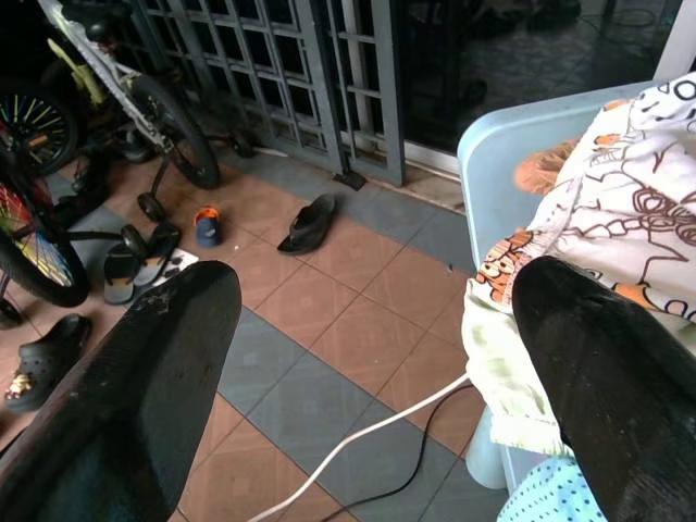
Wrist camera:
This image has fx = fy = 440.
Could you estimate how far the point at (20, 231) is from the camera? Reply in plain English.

43.7 in.

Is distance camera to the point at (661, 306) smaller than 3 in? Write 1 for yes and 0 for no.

0

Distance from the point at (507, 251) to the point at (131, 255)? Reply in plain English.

Around 48.2 in.

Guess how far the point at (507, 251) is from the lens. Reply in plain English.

Estimated at 10.1 in.

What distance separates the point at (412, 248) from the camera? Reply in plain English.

Approximately 44.6 in.

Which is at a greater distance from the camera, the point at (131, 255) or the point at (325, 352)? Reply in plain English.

The point at (131, 255), it's more distant.

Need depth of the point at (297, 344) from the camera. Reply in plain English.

Looks like 39.9 in.

